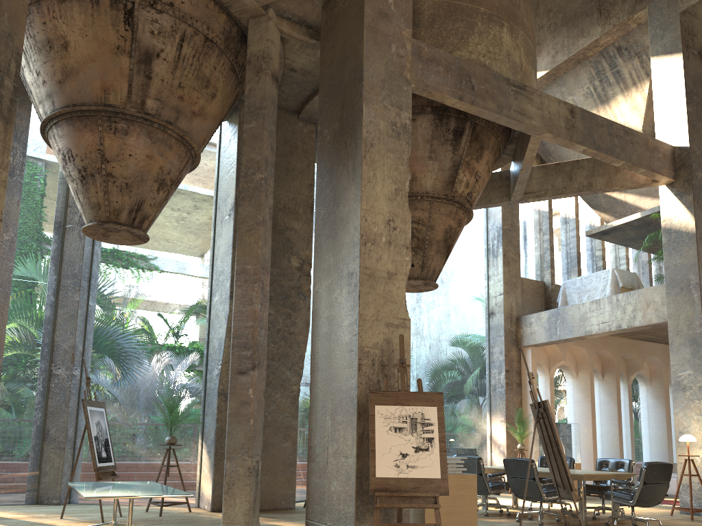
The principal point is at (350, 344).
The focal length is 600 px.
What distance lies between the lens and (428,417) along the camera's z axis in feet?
18.2

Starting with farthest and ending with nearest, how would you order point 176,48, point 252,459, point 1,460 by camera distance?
1. point 1,460
2. point 176,48
3. point 252,459

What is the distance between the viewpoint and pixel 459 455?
55641 mm

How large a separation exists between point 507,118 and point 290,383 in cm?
513

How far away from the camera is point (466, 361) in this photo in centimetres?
5421

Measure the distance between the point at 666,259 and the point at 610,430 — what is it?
5.96 meters

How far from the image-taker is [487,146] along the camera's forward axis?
9.63 metres

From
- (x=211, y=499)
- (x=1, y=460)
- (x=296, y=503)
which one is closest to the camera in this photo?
(x=211, y=499)

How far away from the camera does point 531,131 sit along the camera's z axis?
9.00 m

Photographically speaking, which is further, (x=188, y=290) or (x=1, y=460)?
(x=1, y=460)

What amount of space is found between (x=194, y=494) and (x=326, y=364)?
3238 cm

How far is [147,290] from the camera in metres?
55.9

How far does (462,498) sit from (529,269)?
58088mm

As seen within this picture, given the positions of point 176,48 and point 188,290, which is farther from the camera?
point 188,290

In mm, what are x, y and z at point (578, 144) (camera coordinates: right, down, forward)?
(3529, -3102, 9356)

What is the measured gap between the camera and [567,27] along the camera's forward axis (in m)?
13.1

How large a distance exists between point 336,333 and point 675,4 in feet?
31.7

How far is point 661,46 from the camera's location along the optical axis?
36.3ft

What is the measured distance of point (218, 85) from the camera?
25.9 feet

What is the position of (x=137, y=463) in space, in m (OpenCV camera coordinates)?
(-13.02, 7.26, 36.75)

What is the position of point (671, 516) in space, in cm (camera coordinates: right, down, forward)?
(504, 272, 948)

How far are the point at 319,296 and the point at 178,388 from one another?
3617cm

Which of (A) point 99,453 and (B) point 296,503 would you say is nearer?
(A) point 99,453
